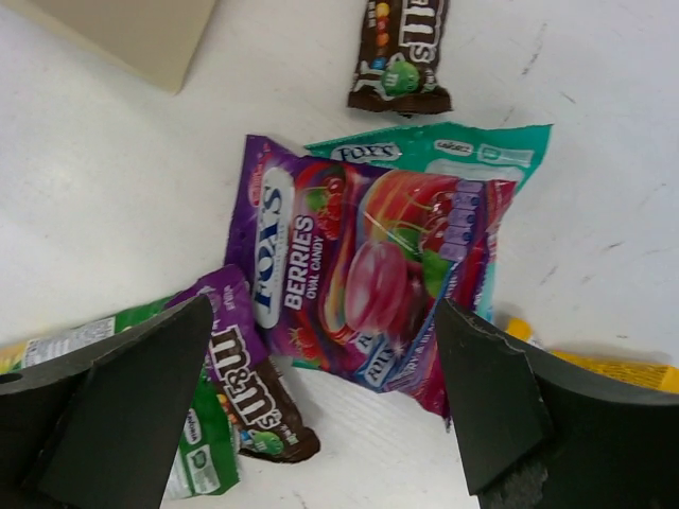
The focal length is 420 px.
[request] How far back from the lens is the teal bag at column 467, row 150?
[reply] 23.8 cm or so.
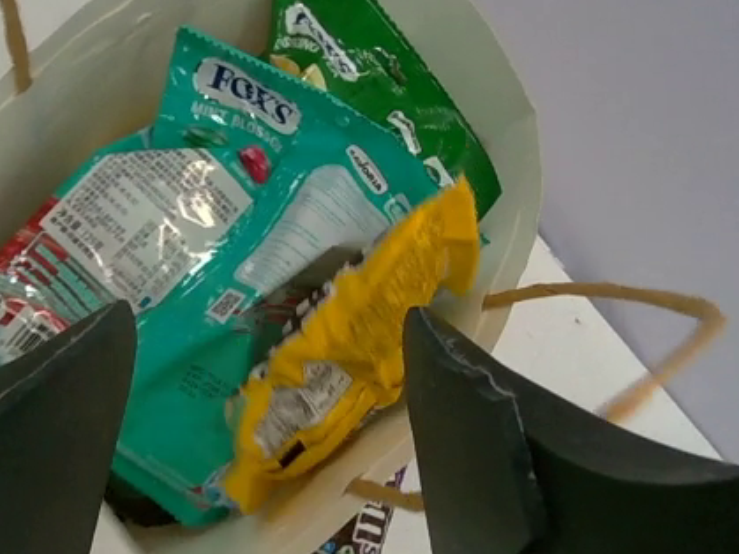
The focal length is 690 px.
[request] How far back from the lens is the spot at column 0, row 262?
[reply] 21.6 cm or so.
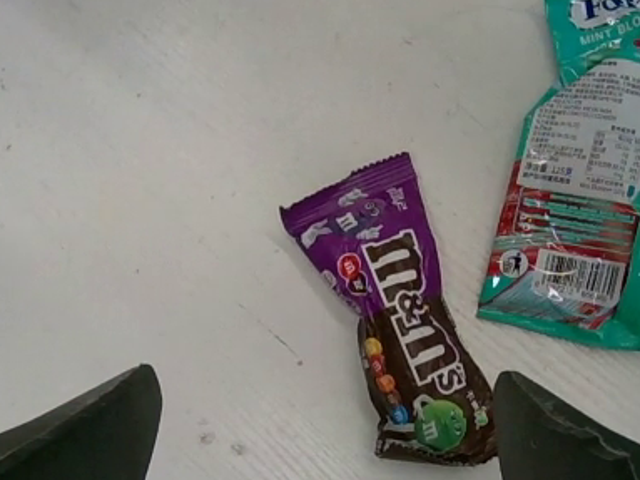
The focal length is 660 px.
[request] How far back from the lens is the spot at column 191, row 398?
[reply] 29.8 cm or so.
